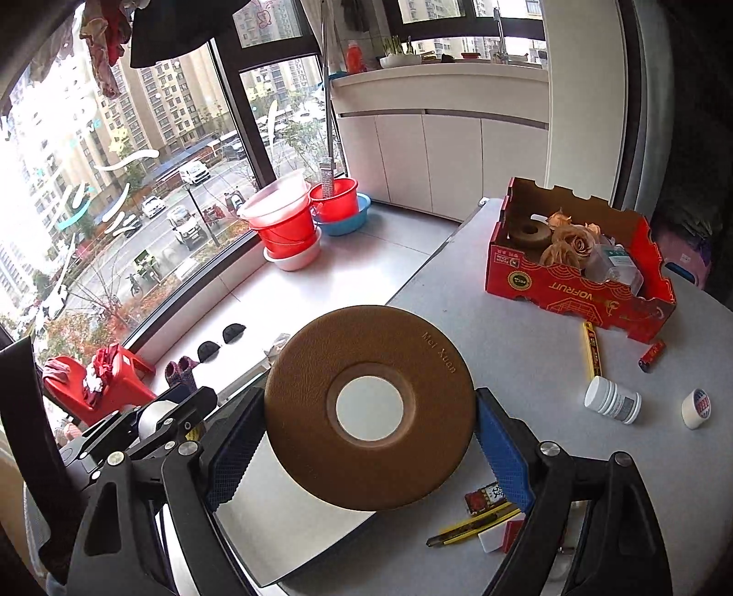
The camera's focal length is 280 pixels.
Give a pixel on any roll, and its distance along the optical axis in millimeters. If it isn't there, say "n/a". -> (154, 415), 143 mm
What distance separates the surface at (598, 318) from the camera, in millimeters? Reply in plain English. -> About 297 mm.
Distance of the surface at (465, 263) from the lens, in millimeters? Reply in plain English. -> 440 mm.
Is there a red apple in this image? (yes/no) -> no
